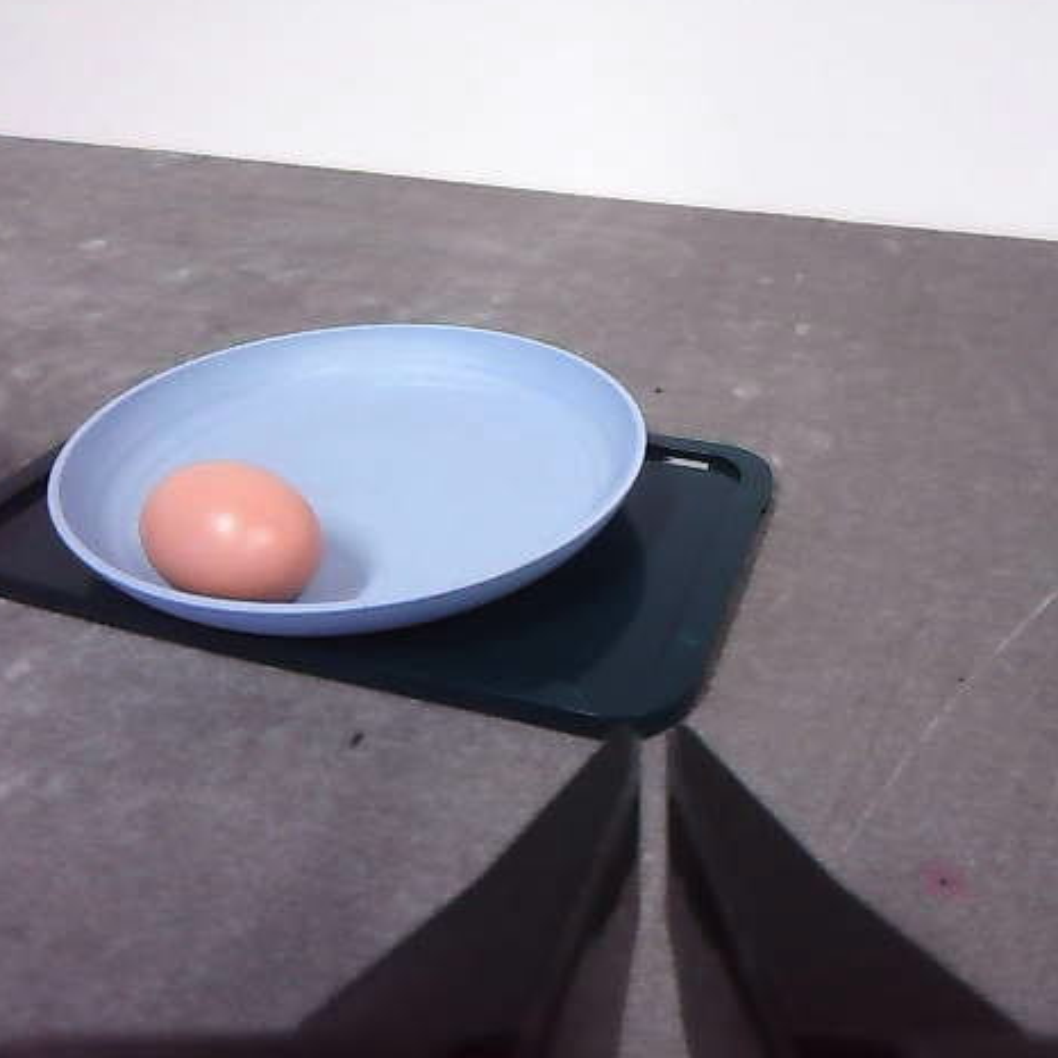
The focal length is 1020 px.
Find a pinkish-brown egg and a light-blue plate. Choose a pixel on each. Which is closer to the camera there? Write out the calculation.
Pinkish-brown egg: pixel (232, 534), depth ~ 29.6 cm
Light-blue plate: pixel (473, 443), depth ~ 40.4 cm
Comparison: 29.6 < 40.4
Answer: pinkish-brown egg
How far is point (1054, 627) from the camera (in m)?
0.34
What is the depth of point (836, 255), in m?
0.65
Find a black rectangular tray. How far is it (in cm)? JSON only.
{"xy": [652, 627], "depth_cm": 32.5}
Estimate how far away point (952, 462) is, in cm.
42.9
